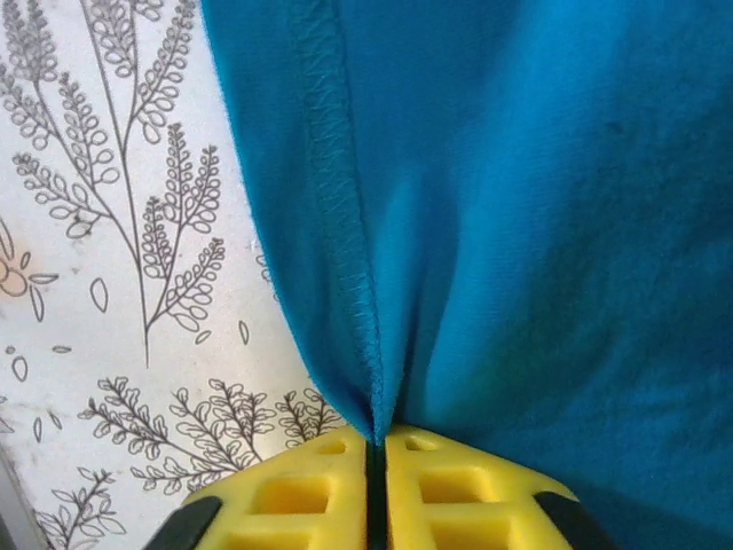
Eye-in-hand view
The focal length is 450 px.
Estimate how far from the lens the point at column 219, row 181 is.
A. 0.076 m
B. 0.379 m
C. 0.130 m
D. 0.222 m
A.

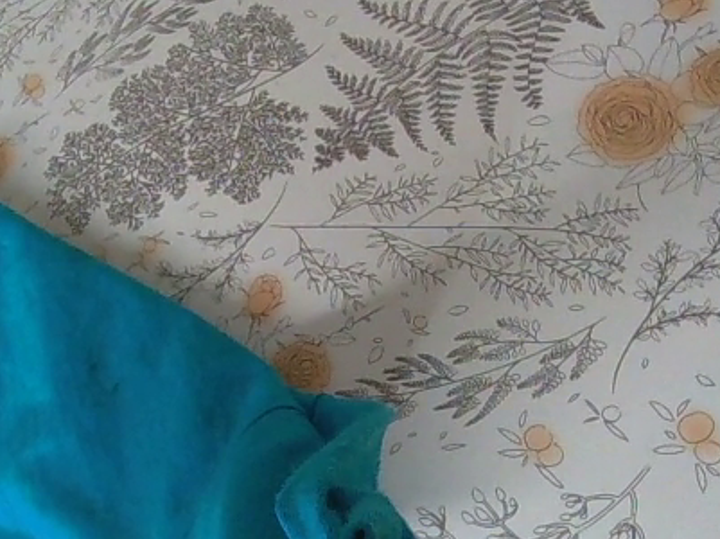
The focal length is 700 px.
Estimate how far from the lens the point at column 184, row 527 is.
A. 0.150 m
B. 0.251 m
B.

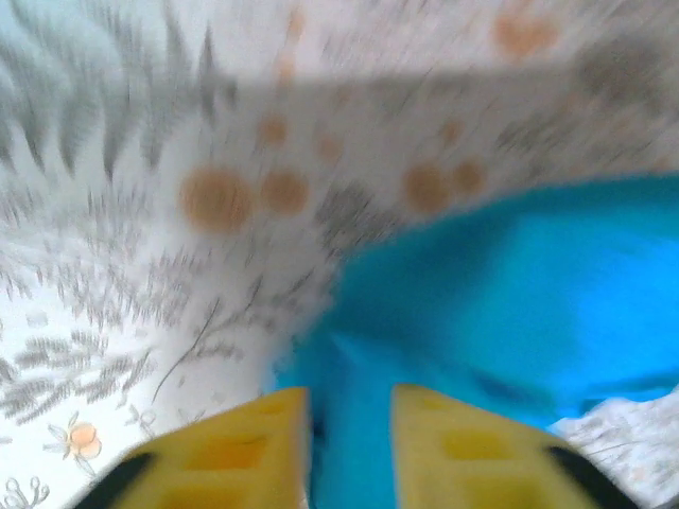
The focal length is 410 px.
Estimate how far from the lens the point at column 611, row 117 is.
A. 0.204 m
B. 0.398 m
B.

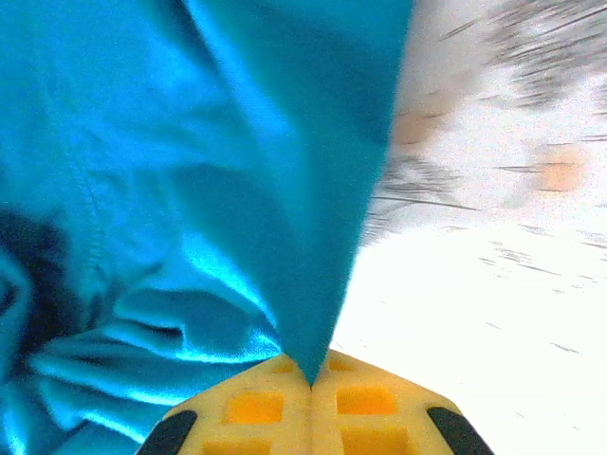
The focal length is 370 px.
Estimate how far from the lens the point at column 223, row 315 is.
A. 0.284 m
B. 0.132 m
B.

